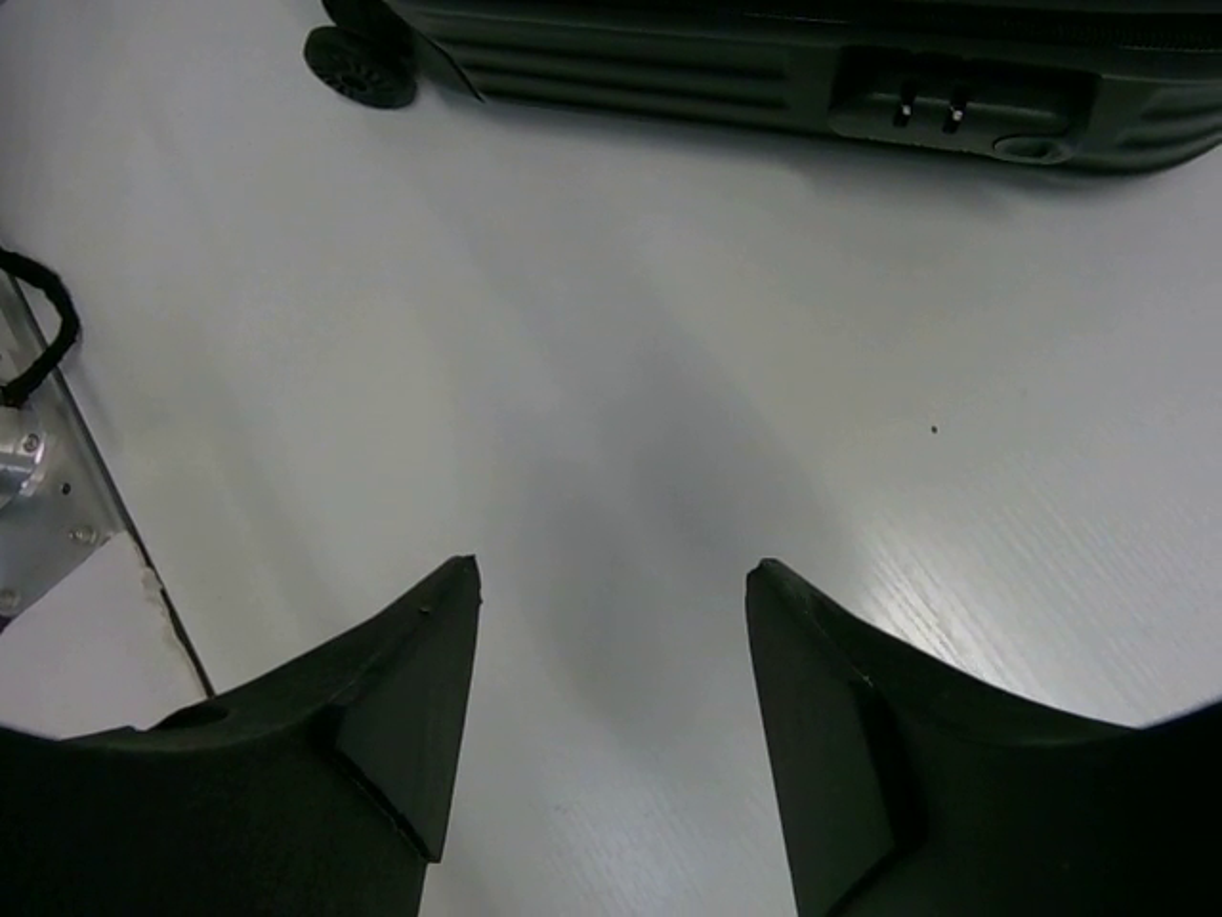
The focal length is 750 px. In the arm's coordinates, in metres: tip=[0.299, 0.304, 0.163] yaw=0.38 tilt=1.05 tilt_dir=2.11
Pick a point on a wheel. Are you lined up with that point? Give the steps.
Wheel: at (358, 67)
Spot straight below the gripper: (725, 587)
Error right in the image ≈ -0.164 m
Error up in the image ≈ 0.249 m
Image right, in the arm's axes = (cos(yaw), sin(yaw)) = (cos(0.38), sin(0.38)) = (0.929, 0.371)
Image up, in the arm's axes = (-sin(yaw), cos(yaw)) = (-0.371, 0.929)
Move = error right × image right + error up × image up = -0.164 × (0.929, 0.371) + 0.249 × (-0.371, 0.929) = (-0.245, 0.170) m
Target = tip + move = (0.299, 0.304) + (-0.245, 0.170) = (0.054, 0.474) m
Distance to move = √((-0.245)² + 0.170²) = 0.298 m
Lined up (within 0.02 m)? 0.298 ≥ 0.02, so no
